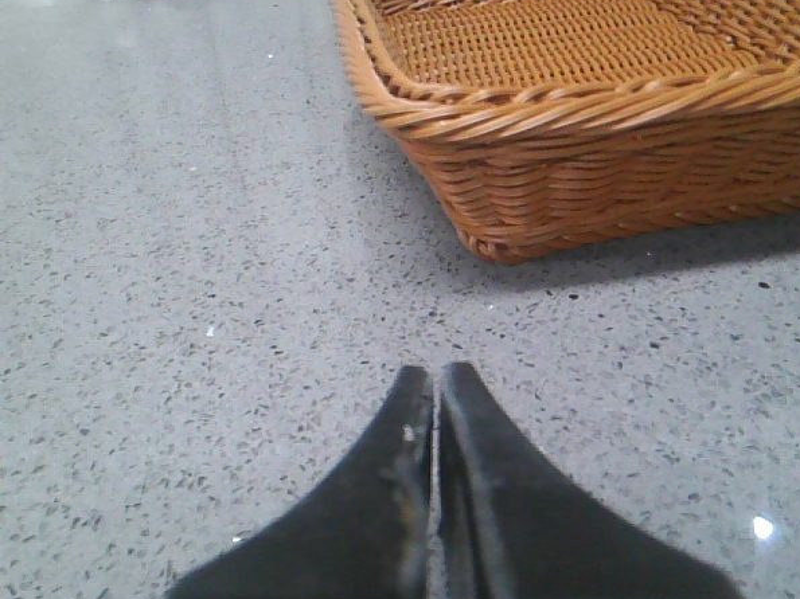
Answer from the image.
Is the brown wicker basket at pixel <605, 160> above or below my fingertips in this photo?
In the photo, the brown wicker basket at pixel <605, 160> is above the fingertips.
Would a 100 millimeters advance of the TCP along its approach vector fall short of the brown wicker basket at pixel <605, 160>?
no
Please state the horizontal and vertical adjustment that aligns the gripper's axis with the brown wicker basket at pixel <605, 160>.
It's 5.0 centimeters right and 3.2 centimeters up in the gripper's frame.
